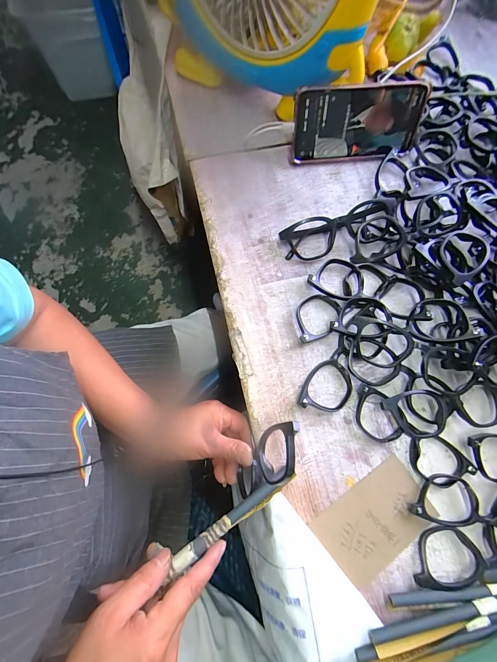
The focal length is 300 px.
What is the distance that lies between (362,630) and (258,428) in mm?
195

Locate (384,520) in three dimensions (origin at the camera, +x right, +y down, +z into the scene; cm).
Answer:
(13.6, 18.9, 29.7)

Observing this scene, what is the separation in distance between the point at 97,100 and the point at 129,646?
1.74 m

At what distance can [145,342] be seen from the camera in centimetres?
48.8

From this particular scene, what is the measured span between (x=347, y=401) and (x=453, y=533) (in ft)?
0.54

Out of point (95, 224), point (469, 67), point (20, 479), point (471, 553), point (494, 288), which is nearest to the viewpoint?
point (20, 479)

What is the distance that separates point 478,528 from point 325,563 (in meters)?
0.16

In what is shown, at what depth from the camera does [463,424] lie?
0.32 metres

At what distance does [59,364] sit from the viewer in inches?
9.73

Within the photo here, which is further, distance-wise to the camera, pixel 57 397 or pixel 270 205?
pixel 270 205

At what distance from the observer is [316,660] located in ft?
0.85

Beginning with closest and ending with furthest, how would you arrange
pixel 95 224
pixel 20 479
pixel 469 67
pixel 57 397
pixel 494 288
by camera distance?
pixel 20 479 → pixel 57 397 → pixel 494 288 → pixel 469 67 → pixel 95 224

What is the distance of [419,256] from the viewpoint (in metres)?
0.34

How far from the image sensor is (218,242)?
0.36 metres

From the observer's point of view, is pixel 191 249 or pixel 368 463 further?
pixel 191 249

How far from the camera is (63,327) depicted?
314mm

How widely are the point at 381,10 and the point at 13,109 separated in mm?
1513

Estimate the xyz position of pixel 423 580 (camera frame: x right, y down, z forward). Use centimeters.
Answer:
(16.5, 23.6, 28.0)

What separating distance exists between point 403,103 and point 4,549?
1.826ft

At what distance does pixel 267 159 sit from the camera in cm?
40.0

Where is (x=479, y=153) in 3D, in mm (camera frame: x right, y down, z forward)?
(321, -246, 413)

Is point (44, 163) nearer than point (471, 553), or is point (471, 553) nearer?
point (471, 553)

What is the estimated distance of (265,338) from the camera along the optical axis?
33.5 cm
